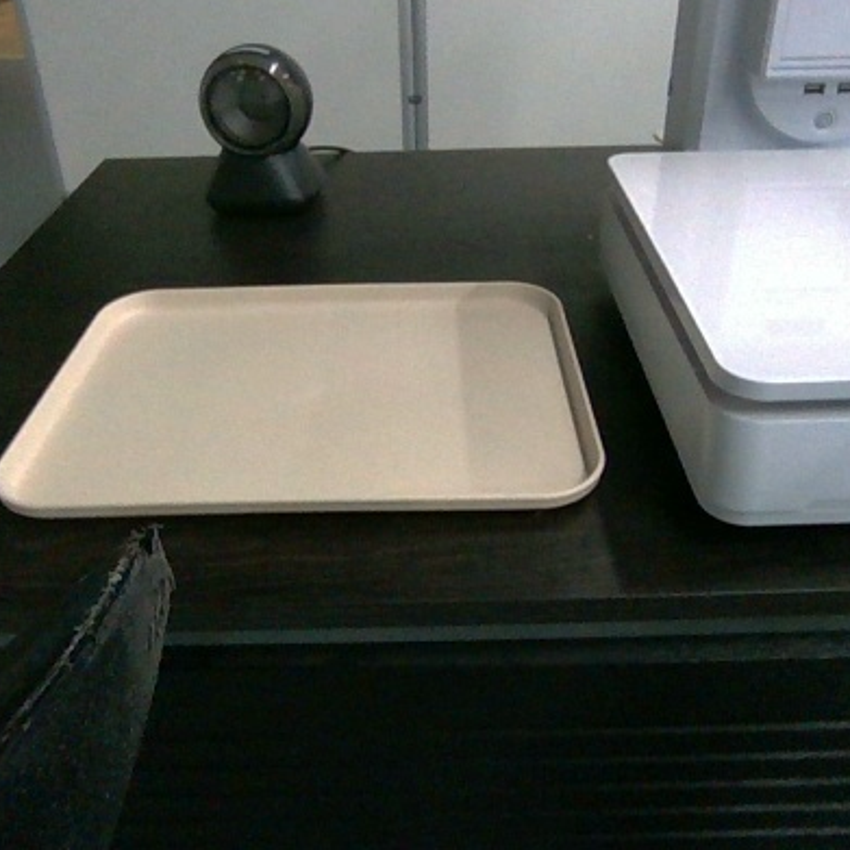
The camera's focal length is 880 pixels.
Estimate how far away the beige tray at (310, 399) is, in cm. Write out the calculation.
Actual span ≈ 30.1 cm
Edge pixels: (38, 404), (586, 394)
Span in the image = √((586 - 38)² + (404 - 394)²) = 548 px
Distance from the camera = focal length · actual span / span in the image = 880 · 30.1 / 548 = 48.3 cm
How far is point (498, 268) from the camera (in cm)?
63.2
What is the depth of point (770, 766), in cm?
40.9
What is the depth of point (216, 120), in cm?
71.3
